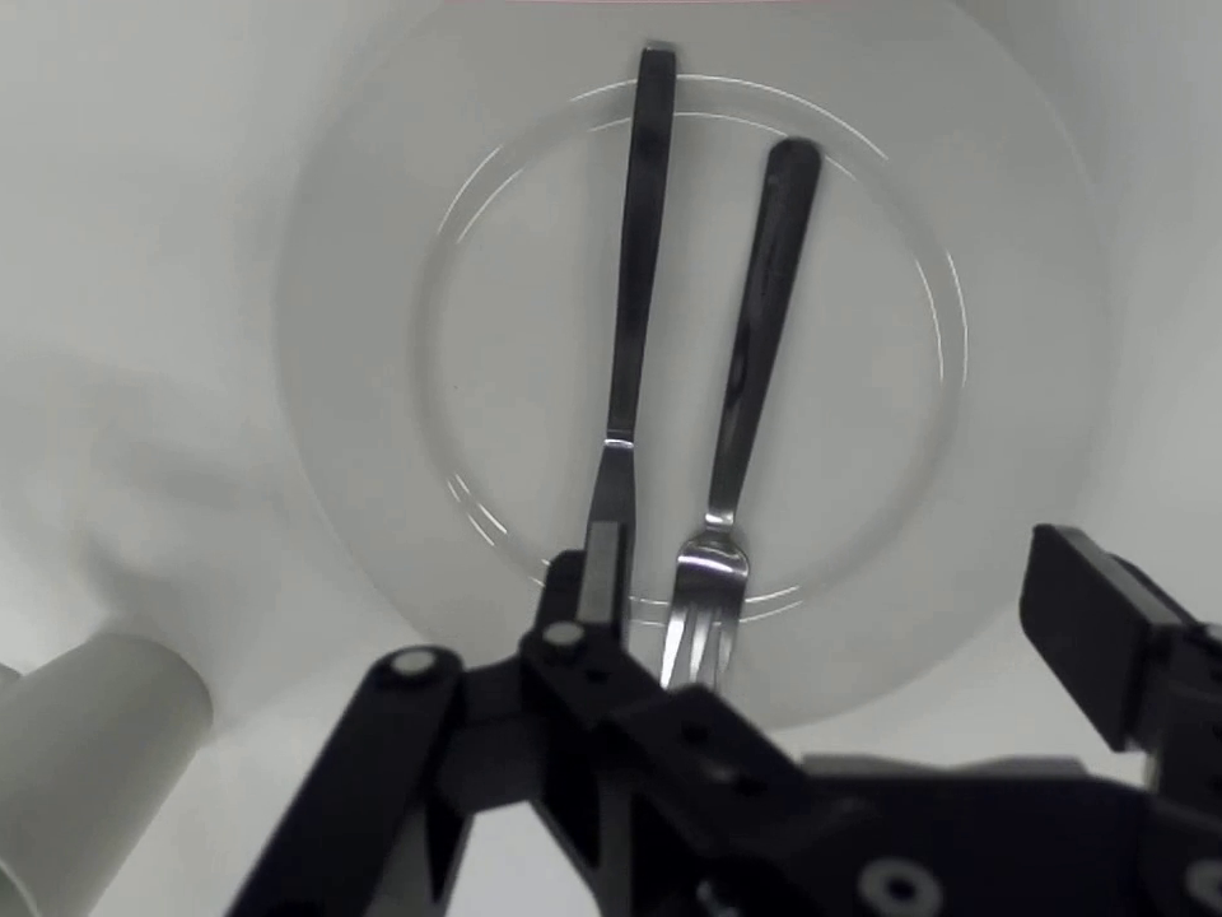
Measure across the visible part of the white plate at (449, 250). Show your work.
Actual size: about 25.4 cm
Opposite edges: (279, 362), (1108, 362)
Size in pixels = 1108 - 279 = 829 px
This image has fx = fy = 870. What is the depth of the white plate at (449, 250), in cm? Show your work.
Distance = focal length * actual size / size in pixels = 870 * 25.4 / 829 = 26.7 cm
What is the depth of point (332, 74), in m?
0.271
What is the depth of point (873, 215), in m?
0.263
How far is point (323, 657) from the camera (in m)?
0.343
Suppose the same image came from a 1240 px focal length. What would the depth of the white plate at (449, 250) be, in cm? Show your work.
Distance = focal length * actual size / size in pixels = 1240 * 25.4 / 829 = 38.0 cm
